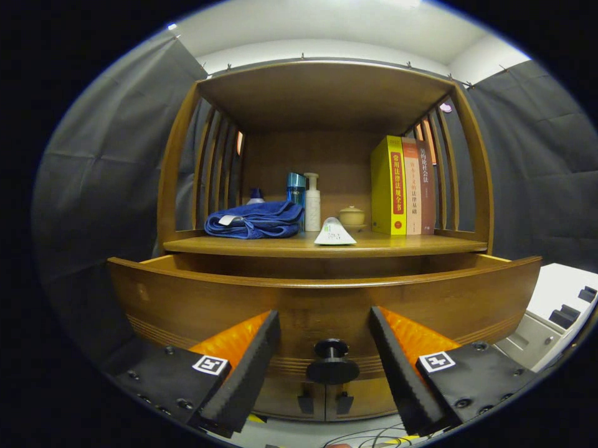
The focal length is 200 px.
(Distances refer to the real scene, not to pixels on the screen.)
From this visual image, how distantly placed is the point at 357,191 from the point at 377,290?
53.6cm

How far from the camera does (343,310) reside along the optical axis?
0.465ft

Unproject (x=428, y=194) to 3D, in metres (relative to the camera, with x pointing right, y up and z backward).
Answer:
(0.325, 0.089, -0.429)

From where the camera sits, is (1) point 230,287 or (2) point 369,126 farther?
(2) point 369,126

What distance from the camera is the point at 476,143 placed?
228 millimetres

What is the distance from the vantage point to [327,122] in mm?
553

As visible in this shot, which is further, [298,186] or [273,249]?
[298,186]

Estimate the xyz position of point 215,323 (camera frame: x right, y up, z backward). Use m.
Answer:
(-0.082, -0.106, -0.154)

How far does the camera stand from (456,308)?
0.427 feet

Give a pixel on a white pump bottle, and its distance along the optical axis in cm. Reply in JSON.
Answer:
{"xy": [313, 203], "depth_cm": 57.4}

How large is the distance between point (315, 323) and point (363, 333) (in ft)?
0.141

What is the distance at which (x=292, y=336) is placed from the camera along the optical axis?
146mm

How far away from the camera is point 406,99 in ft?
1.188

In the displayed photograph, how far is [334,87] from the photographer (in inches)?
13.84

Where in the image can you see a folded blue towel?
(254,220)

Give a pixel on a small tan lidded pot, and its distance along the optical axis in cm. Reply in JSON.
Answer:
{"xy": [352, 216], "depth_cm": 56.0}

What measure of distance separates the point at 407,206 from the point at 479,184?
8.17 inches

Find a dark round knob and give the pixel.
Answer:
(331, 361)

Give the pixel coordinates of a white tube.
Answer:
(333, 232)

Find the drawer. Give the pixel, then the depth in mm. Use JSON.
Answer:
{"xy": [320, 305], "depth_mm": 144}

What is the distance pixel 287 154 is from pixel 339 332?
2.119 ft

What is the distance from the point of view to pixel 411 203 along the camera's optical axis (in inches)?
17.32

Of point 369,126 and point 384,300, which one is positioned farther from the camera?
point 369,126
